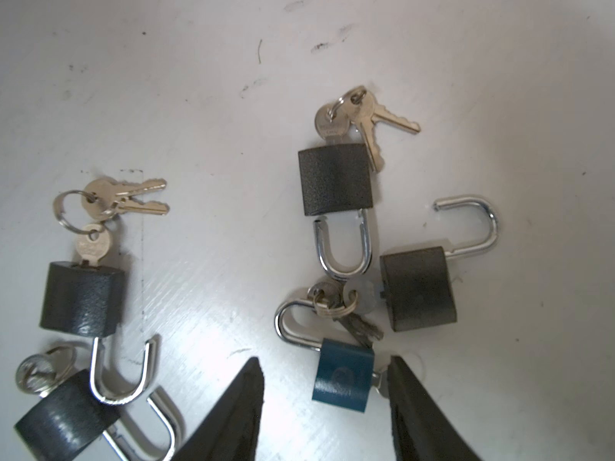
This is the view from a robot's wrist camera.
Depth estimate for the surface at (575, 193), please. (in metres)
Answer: ~0.118 m.
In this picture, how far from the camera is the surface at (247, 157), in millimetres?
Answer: ~133 mm.
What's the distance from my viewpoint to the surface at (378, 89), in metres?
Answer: ~0.128 m.
